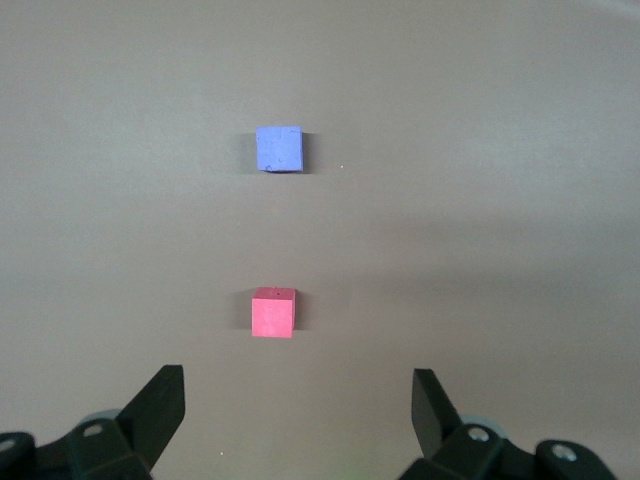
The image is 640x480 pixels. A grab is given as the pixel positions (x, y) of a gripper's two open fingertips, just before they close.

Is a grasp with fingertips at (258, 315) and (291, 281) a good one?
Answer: No

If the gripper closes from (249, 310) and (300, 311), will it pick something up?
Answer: Yes

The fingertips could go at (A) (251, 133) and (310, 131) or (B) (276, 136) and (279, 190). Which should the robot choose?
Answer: A

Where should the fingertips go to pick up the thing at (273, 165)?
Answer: [[253, 150], [308, 149]]

